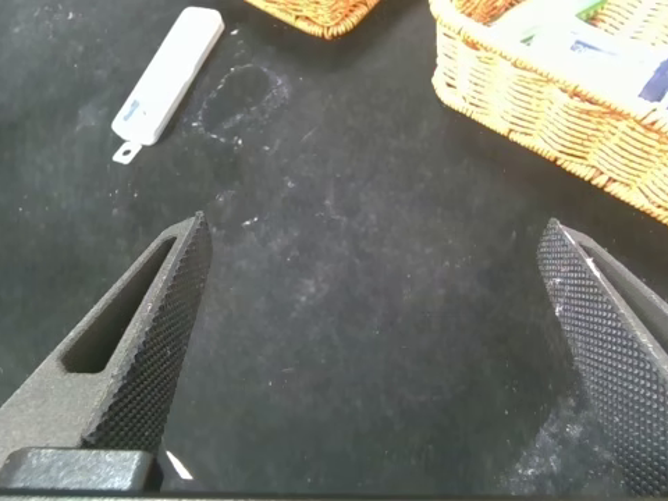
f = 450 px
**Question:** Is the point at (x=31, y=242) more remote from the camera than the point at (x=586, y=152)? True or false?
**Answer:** true

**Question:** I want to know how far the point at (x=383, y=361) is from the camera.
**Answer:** 242 millimetres

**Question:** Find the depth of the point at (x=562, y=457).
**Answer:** 206 millimetres

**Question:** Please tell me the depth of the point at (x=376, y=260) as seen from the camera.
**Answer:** 266 millimetres

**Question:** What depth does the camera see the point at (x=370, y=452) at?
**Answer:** 226 millimetres

